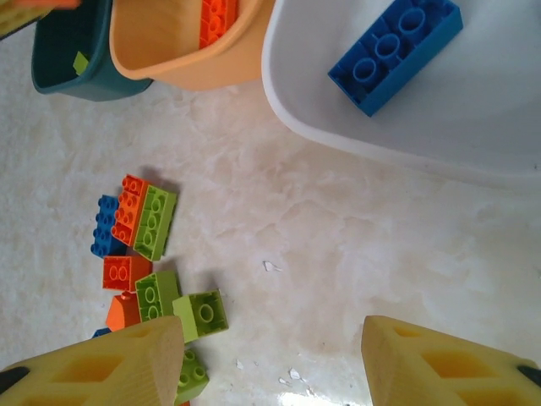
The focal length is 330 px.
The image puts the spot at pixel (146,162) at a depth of 33.6 centimetres.
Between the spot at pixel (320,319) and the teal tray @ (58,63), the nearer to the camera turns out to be the spot at pixel (320,319).
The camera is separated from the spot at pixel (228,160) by 26.9 centimetres.
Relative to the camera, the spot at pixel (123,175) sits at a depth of 36.0 centimetres.
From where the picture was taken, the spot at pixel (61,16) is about 38.6 centimetres away.
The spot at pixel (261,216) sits 24.5 centimetres from the camera.
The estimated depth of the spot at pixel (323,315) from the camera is 21.0 centimetres.
